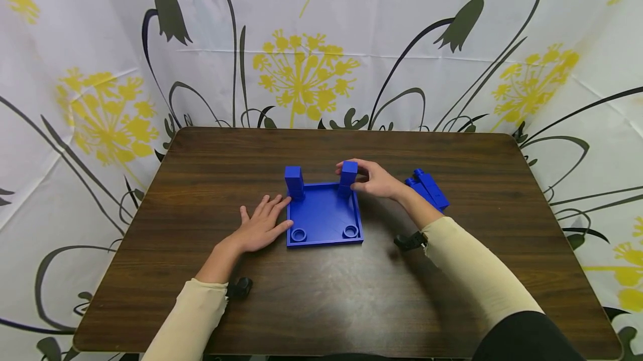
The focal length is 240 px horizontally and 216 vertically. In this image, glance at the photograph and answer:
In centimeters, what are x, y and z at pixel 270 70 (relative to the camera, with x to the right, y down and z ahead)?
(-15.1, -30.5, 60.6)

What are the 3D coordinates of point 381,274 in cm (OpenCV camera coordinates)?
(10.5, 22.1, 52.1)

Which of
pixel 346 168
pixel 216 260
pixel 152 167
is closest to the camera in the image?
pixel 216 260

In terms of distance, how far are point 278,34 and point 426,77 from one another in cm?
37.2

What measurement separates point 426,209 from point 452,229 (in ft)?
0.187

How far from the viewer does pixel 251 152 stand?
0.702m

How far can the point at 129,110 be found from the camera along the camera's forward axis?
56.3 centimetres

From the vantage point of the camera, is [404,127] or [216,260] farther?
[404,127]

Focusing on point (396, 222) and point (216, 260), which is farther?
point (396, 222)

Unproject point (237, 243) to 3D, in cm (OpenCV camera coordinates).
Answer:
(-17.6, 12.9, 46.0)

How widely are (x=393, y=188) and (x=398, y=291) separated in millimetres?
240

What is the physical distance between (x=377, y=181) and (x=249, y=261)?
1.079ft

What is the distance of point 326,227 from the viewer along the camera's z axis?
56.2 cm

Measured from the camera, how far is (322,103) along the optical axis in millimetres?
682

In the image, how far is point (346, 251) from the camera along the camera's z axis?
0.545 metres

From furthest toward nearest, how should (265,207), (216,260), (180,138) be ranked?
1. (180,138)
2. (265,207)
3. (216,260)

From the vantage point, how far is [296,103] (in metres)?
0.680

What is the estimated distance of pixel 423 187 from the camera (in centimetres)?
60.9

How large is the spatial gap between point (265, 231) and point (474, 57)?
0.647 metres

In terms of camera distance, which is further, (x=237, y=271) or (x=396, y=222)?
(x=396, y=222)

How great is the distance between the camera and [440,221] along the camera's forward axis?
1.354 feet

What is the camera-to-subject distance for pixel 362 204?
608 millimetres

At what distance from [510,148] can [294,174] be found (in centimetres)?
66.1
